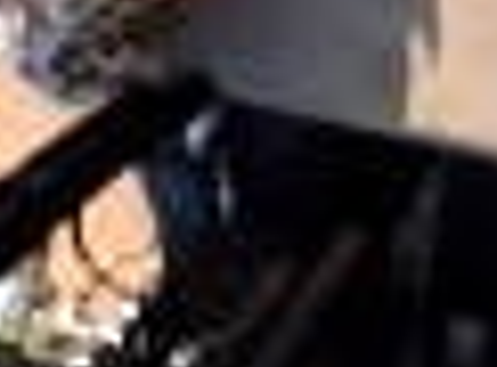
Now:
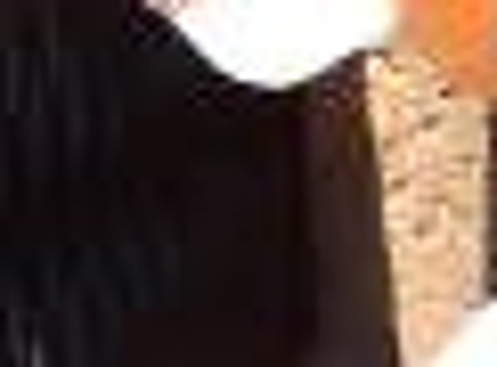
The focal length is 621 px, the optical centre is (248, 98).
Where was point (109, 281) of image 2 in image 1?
out of view
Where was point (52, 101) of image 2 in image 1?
out of view
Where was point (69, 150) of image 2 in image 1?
out of view
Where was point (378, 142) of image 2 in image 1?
out of view
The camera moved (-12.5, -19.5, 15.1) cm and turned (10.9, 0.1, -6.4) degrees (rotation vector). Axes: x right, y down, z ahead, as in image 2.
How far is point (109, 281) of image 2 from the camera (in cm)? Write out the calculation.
Same point in image 1: out of view, so can't triangulate
Depth by eye ≈ 11.3 cm
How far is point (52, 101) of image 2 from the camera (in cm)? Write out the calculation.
Same point in image 1: out of view, so can't triangulate
Depth by eye ≈ 9.8 cm
